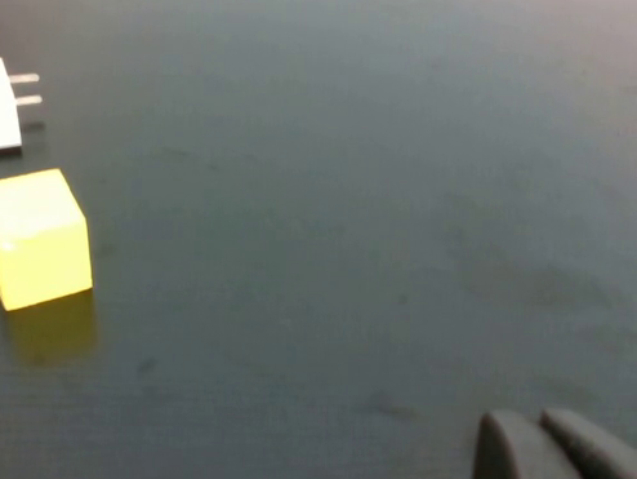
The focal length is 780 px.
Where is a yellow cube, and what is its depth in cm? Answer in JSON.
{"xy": [31, 220], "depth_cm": 29.6}
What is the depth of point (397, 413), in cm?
28.4
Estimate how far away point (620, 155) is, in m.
0.424
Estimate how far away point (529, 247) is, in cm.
36.0
